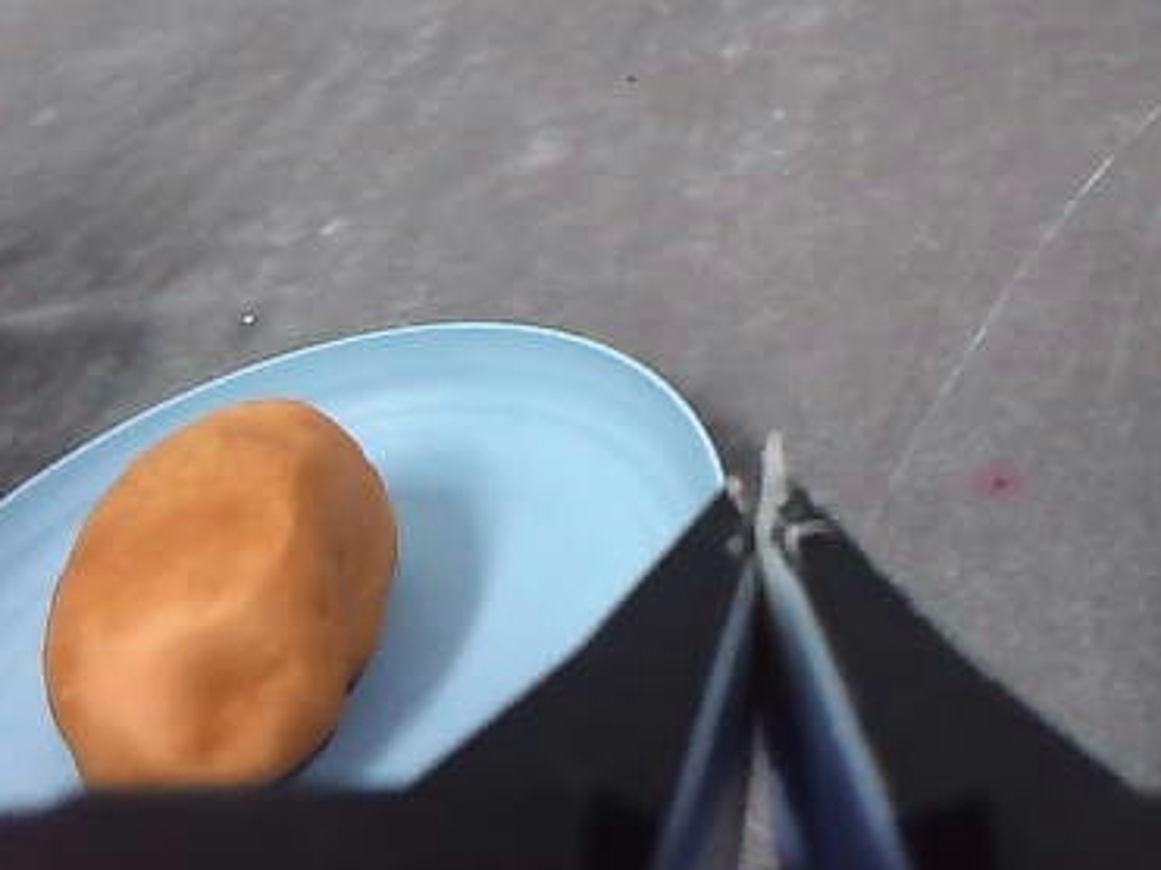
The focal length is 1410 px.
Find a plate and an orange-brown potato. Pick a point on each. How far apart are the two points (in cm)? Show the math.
Plate: at (539, 455), depth ≈ 34.4 cm
Orange-brown potato: at (226, 577), depth ≈ 25.5 cm
Offset in the image plane ≈ 4.3 cm
Depth offset = 34.4 − 25.5 = 8.9 cm
Distance = √(offset in the image plane² + depth offset²) = √(4.3² + 8.9²) = 9.9 cm
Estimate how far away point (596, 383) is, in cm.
34.0
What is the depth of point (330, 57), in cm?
62.3
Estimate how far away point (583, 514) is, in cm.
32.4
